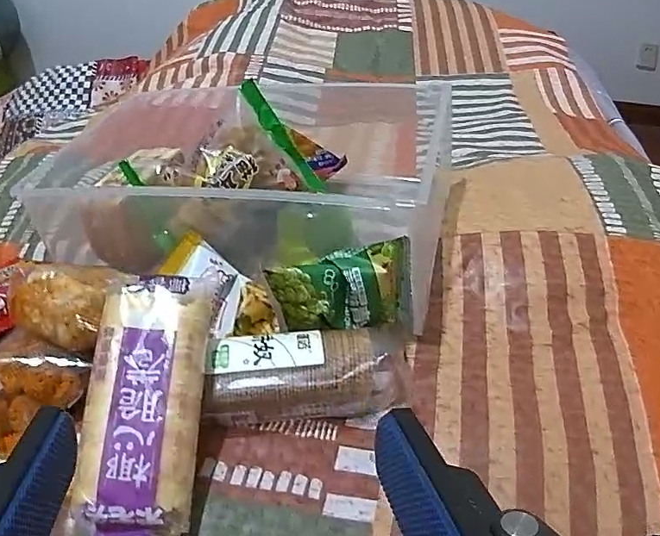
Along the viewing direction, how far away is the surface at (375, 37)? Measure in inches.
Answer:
27.7 inches
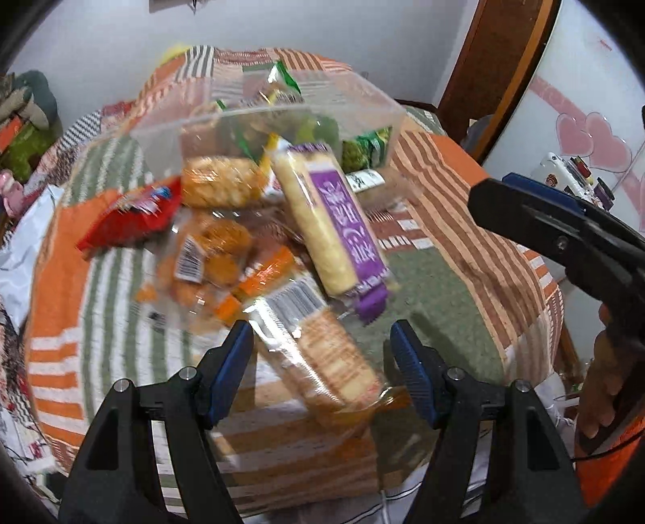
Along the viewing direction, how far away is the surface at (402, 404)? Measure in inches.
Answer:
4.5 inches
